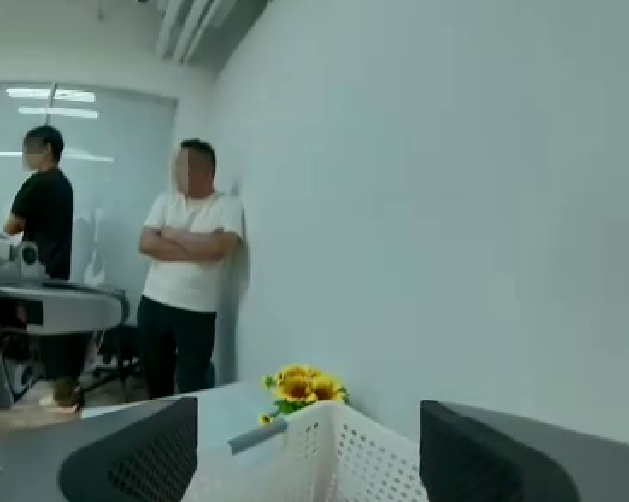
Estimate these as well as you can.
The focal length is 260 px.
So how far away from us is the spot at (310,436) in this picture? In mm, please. 313
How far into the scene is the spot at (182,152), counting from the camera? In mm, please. 1061
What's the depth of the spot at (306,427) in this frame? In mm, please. 310
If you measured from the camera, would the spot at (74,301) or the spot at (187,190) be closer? spot at (74,301)
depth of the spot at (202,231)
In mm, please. 1048
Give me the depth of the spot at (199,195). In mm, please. 1100
